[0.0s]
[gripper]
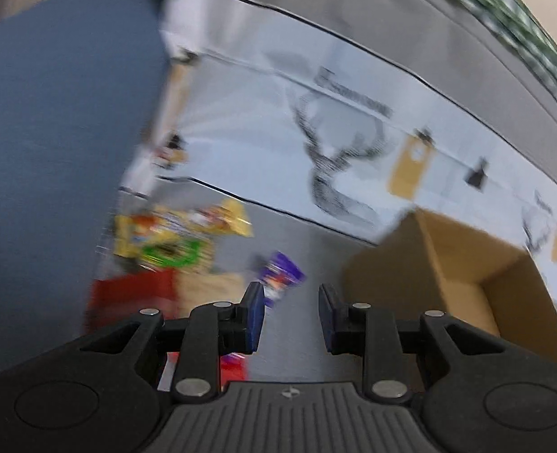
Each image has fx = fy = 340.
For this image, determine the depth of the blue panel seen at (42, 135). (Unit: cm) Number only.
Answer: 14.7
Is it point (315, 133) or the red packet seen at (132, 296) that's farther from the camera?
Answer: point (315, 133)
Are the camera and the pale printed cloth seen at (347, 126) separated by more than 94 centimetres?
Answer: Nope.
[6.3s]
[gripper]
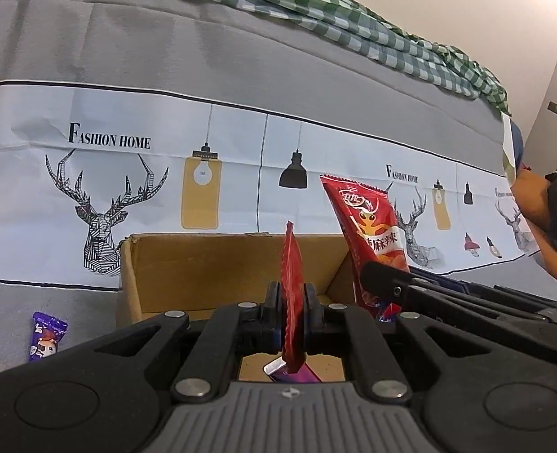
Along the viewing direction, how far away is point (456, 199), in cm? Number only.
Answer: 85.3
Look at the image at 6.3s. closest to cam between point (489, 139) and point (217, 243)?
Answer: point (217, 243)
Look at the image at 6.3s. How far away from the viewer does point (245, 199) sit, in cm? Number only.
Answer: 55.3
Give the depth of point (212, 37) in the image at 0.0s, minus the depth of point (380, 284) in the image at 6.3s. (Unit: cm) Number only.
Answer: 21.4
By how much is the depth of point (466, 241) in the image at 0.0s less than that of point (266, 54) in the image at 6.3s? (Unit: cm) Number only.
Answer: 13.0
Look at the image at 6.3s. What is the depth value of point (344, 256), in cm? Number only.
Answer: 42.1
